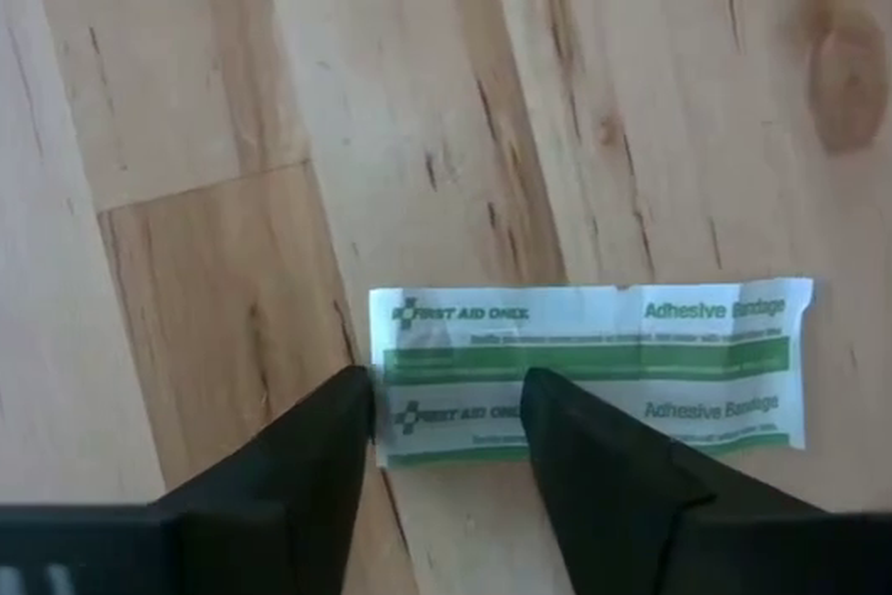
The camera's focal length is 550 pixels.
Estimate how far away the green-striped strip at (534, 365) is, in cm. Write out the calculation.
Physical span: about 8.0 cm
Edge pixels: (384, 370), (787, 357)
Span in the image = sqrt((787 - 384)^2 + (370 - 357)^2) = 403 px
Depth = focal length * physical span / span in the image = 550 * 8.0 / 403 = 10.9 cm
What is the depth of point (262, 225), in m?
0.103
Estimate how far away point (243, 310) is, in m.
0.104
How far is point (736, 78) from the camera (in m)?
0.103
